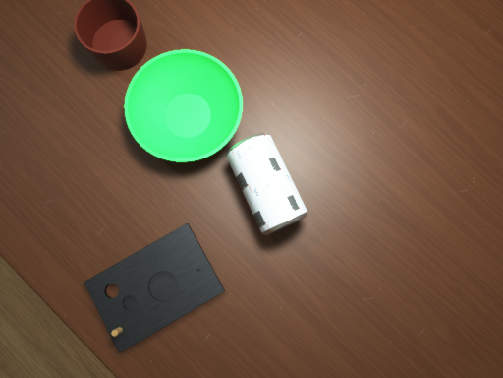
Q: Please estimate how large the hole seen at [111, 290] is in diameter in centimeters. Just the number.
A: 1.9
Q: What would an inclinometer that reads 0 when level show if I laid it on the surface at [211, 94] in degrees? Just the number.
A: 37
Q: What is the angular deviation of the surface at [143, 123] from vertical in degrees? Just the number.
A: 46
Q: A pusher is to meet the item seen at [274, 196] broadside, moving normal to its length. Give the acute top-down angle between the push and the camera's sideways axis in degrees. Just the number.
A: 29
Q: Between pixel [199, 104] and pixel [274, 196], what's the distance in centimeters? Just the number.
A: 18.8
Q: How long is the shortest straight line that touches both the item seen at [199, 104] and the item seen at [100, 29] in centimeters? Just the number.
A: 2.9
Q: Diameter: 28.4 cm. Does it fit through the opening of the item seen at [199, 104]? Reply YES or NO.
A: NO
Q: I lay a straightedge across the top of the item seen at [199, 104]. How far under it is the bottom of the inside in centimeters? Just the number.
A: 4.2
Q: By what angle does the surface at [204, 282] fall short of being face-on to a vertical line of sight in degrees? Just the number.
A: 0
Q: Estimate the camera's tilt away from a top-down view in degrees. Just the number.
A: 10
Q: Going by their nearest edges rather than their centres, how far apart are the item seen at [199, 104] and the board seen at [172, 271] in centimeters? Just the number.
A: 8.4
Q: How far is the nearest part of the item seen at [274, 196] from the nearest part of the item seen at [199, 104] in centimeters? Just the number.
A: 0.8
